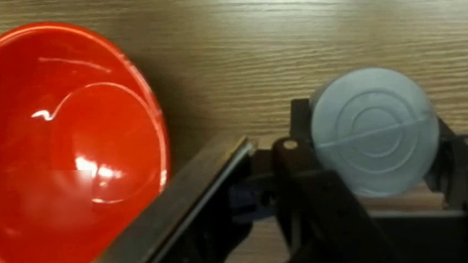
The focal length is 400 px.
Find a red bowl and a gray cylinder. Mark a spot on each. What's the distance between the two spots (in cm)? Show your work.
Red bowl: pixel (54, 119), depth ≈ 29.2 cm
Gray cylinder: pixel (375, 130), depth ≈ 13.5 cm
Gap in the image plane ≈ 20.1 cm
Depth gap = 29.2 - 13.5 = 15.7 cm
Total distance = √(gap in the image plane² + depth gap²) = √(20.1² + 15.7²) = 25.5 cm
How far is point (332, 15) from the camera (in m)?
0.251
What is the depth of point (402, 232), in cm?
9.0
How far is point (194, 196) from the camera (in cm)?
10.0
